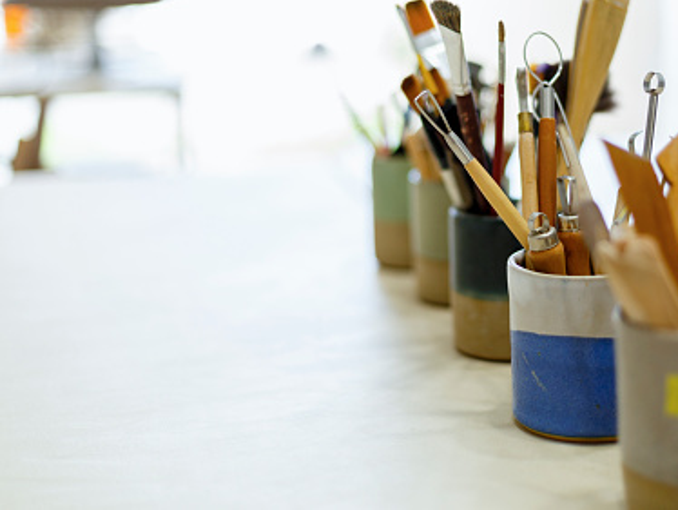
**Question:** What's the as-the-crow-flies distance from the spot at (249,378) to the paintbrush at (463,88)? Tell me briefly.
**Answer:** Best guess: 24.5 centimetres.

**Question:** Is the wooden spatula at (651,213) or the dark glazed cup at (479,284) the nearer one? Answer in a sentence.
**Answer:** Pretty sure it's the wooden spatula.

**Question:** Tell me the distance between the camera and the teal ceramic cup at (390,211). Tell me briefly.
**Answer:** 138.9 centimetres, roughly.

